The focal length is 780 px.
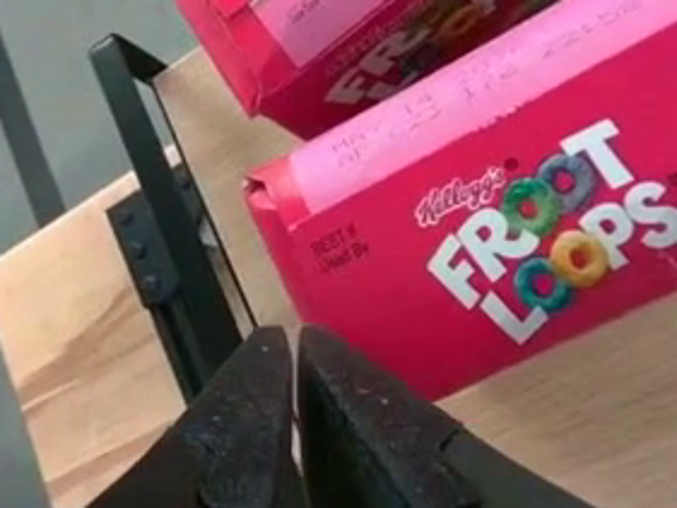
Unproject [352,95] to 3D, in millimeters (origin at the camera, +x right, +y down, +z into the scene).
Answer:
(2, -29, 142)

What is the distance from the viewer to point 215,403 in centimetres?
8.0

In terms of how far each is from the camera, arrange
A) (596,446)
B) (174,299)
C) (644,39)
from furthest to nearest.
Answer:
(174,299)
(596,446)
(644,39)

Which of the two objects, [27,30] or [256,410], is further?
[27,30]

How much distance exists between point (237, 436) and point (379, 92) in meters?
0.094

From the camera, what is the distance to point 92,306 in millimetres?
437

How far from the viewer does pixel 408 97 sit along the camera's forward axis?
0.114 m

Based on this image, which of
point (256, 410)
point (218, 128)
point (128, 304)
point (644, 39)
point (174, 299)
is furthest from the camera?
point (128, 304)

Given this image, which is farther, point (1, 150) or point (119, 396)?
point (1, 150)

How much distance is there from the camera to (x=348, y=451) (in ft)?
0.256

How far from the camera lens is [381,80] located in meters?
0.145

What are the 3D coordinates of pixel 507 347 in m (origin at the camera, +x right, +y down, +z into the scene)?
(0.022, 0.013, 0.112)

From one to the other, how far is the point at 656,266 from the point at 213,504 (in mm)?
70

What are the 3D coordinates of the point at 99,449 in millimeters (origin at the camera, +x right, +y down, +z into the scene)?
(-133, 109, 423)

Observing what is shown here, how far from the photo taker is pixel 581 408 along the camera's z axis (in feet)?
0.710

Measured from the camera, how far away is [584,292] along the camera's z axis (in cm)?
10.8

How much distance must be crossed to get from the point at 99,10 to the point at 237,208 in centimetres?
136.2

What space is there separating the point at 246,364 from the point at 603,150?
0.172 feet

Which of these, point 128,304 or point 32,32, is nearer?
point 128,304

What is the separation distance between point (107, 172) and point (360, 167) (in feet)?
4.538

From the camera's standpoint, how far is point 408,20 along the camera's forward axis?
5.04 inches

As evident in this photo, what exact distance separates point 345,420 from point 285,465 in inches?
0.40

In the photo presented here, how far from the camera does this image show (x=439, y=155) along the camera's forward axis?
10.8cm
